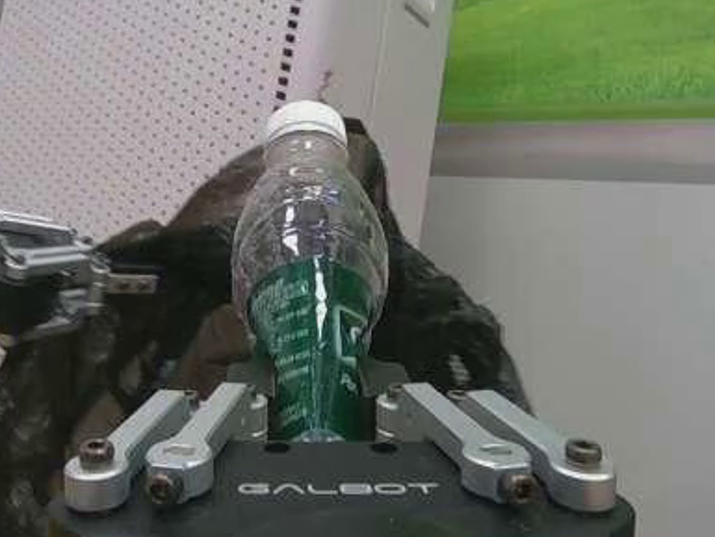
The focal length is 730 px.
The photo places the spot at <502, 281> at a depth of 109.0cm.
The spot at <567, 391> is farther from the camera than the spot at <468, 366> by 70.8cm.
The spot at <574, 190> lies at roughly 105.0cm from the camera.
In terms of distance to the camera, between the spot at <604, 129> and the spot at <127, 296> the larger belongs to the spot at <604, 129>.
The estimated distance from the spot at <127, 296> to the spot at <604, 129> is 84.3cm.
